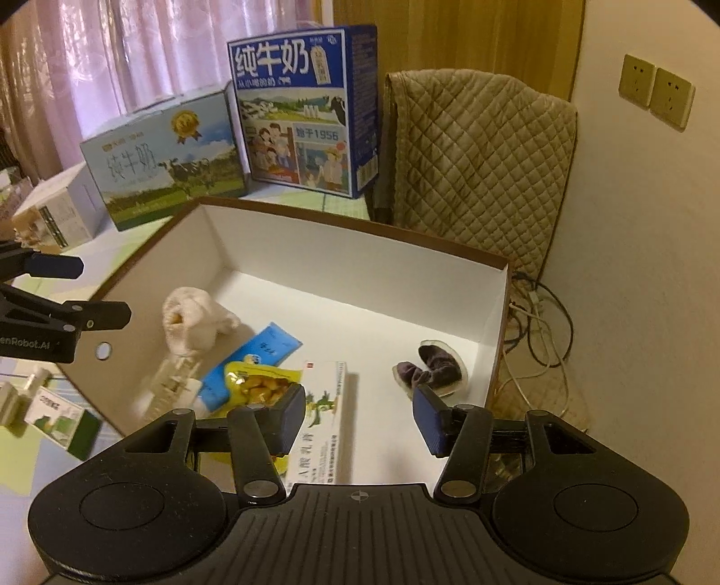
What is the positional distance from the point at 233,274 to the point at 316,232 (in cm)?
16.5

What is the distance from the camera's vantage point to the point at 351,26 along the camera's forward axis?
321mm

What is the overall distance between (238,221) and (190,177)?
0.244 meters

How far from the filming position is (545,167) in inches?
23.13

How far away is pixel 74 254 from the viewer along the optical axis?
0.490 meters

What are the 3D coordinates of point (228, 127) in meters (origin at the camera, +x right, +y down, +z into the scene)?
(-0.206, -0.292, 0.447)

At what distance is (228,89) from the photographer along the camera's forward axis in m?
0.421

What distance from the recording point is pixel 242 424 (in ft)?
0.275

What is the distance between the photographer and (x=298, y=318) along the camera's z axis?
0.373 m

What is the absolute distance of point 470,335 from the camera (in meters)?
0.336

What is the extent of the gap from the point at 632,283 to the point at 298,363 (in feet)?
1.960

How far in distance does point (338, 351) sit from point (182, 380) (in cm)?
15.9

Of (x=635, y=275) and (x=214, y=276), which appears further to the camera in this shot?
(x=635, y=275)

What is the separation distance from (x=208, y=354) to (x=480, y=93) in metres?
0.602

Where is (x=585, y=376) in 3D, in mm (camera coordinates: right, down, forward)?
(514, 148, 631)

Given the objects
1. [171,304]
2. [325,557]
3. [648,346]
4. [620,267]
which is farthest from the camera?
[620,267]

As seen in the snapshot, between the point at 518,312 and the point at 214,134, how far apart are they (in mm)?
758

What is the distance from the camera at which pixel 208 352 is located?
1.050 ft

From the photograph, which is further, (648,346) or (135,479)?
(648,346)

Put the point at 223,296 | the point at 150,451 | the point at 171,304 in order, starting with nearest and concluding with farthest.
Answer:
the point at 150,451 < the point at 171,304 < the point at 223,296

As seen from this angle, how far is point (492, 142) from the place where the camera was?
21.89 inches

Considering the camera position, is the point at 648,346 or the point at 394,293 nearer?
the point at 394,293

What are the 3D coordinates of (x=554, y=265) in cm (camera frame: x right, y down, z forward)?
(48.6, -11.5, 73.5)
